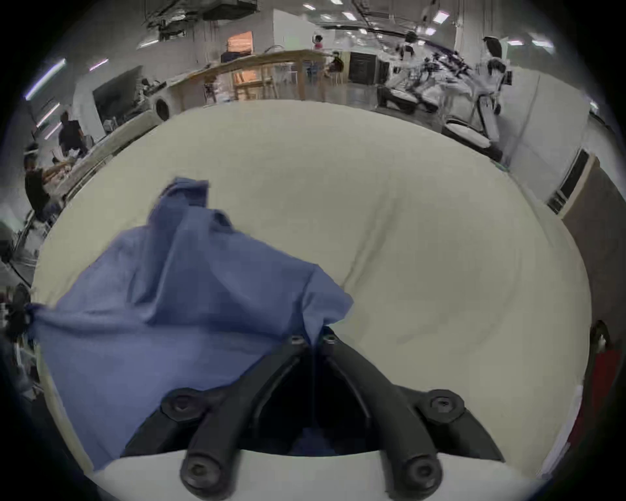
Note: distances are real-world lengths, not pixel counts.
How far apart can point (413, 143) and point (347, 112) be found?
236mm

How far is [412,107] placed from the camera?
6.884ft

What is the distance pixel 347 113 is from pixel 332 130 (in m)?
0.196

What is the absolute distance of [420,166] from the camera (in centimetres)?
25.3

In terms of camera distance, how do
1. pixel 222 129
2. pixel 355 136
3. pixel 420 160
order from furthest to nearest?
pixel 222 129 → pixel 355 136 → pixel 420 160

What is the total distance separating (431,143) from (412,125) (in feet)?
0.483

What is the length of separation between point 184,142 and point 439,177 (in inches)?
22.50

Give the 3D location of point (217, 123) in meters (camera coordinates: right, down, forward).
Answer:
(-0.279, -0.374, 0.411)

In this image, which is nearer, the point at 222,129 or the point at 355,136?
the point at 355,136

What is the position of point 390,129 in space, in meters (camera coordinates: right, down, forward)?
(0.189, -0.298, 0.364)

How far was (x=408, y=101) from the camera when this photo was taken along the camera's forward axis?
6.572 feet

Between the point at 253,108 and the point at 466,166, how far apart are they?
0.648m

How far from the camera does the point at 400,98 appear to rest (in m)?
2.012

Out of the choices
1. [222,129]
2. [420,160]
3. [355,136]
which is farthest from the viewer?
[222,129]

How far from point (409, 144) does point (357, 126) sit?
12.5 cm

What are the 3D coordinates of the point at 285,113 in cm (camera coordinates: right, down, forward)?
(-7.6, -37.4, 41.3)

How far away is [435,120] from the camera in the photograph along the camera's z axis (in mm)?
2256

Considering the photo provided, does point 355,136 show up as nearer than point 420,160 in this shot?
No

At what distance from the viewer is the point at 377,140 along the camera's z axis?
30.5cm

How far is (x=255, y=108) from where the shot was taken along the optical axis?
0.491m

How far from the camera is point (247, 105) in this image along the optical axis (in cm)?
54.6

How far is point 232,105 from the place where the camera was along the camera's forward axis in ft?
1.878
